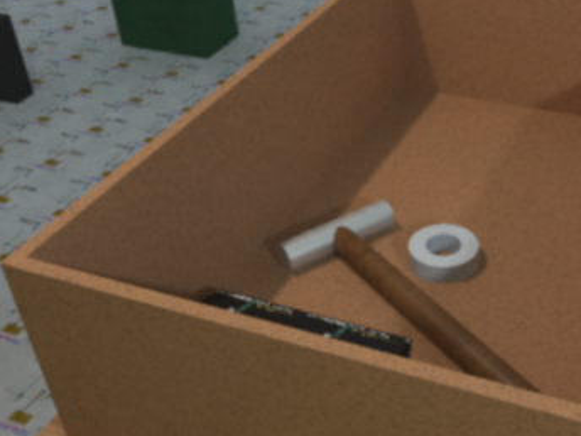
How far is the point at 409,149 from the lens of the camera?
0.939 metres

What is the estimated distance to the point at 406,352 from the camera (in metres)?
0.643

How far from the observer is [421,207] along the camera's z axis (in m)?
0.850

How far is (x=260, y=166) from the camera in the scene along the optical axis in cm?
79.2

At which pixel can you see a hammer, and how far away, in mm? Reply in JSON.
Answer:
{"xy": [397, 288], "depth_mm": 719}

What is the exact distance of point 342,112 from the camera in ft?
3.011

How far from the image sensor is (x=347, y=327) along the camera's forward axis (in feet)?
2.186

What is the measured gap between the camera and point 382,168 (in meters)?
0.914

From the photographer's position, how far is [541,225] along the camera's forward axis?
804mm
